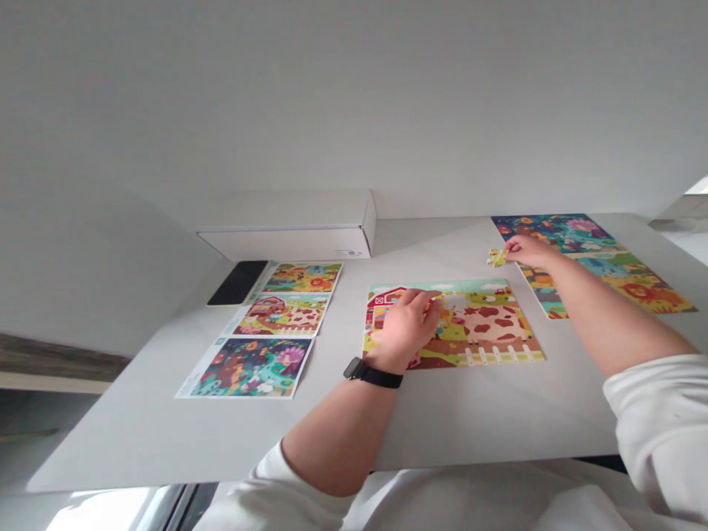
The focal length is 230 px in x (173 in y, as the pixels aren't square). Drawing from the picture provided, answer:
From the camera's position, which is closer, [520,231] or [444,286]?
[444,286]

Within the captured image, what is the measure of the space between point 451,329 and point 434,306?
0.093 meters

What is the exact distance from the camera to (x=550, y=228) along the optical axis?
569 millimetres

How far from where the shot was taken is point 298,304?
542mm

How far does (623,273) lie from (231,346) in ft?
2.876

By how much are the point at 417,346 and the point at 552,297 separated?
0.339m

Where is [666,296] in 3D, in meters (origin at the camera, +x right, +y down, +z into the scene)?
(0.675, 0.087, 0.338)

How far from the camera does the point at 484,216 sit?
2.196 ft

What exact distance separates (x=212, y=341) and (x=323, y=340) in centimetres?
20.9

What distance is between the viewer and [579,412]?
0.253 metres

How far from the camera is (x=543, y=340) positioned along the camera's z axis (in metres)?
0.342

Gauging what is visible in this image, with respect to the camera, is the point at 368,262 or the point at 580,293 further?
the point at 368,262

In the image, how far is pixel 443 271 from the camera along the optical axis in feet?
1.730

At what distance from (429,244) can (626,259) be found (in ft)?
1.700

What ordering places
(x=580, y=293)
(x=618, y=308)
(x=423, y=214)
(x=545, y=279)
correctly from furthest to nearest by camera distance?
1. (x=423, y=214)
2. (x=545, y=279)
3. (x=580, y=293)
4. (x=618, y=308)

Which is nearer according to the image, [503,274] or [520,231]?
[503,274]

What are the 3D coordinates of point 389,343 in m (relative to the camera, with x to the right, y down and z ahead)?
(0.054, 0.158, 0.348)

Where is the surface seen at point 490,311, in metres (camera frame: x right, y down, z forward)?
(0.273, 0.124, 0.412)

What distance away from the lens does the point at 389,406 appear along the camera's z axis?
0.988 ft

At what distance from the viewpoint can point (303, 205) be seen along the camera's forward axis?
0.741 m

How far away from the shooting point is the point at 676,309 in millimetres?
315

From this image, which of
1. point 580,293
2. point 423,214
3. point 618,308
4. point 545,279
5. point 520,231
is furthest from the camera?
point 423,214

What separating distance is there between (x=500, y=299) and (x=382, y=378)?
0.311m
